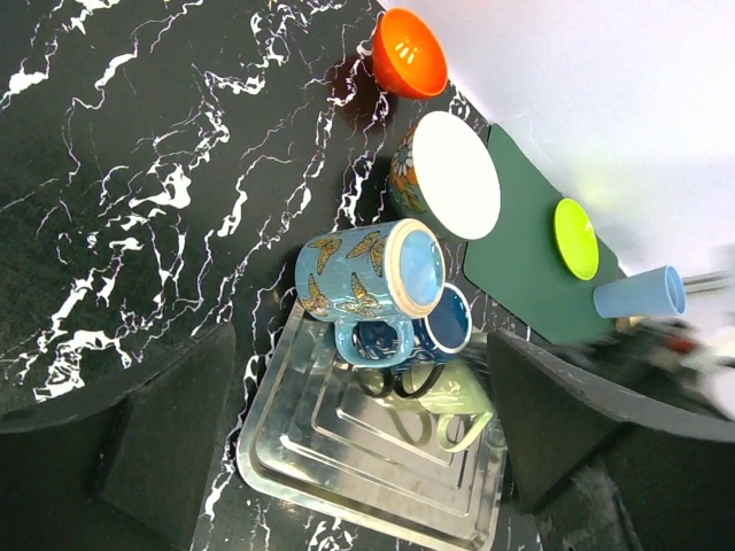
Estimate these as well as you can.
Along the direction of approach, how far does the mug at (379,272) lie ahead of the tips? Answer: 5.8 inches
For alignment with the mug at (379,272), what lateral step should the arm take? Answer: right by 0.4 inches
